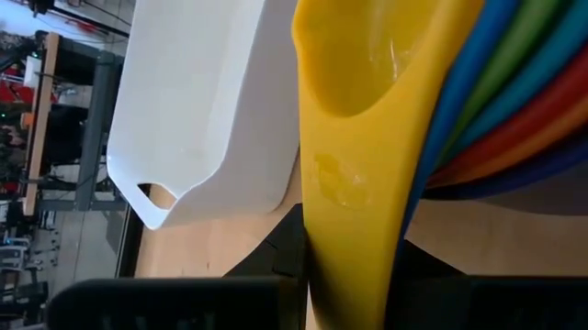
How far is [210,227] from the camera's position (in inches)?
10.85

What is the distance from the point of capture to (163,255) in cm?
33.8

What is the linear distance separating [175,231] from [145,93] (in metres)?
0.16

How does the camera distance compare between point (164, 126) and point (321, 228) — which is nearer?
point (321, 228)

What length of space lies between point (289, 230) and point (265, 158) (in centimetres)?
10.0

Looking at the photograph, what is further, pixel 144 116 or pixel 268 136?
pixel 144 116

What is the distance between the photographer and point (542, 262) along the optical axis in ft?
0.36

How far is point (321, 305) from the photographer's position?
0.253 feet

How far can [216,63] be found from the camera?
27.0 centimetres

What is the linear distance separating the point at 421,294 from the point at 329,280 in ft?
0.09

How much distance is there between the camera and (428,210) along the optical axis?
0.458 ft

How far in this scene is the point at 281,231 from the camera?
0.08m

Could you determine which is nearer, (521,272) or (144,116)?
(521,272)

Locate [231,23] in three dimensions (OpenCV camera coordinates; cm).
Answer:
(-5.8, -13.0, 26.8)

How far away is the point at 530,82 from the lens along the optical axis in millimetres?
49

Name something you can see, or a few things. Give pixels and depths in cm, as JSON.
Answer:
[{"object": "yellow handle", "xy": [354, 183], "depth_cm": 6.2}]

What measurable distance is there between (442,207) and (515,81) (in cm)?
9.7

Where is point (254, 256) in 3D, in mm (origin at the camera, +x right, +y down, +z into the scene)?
(-9, 20, 66)
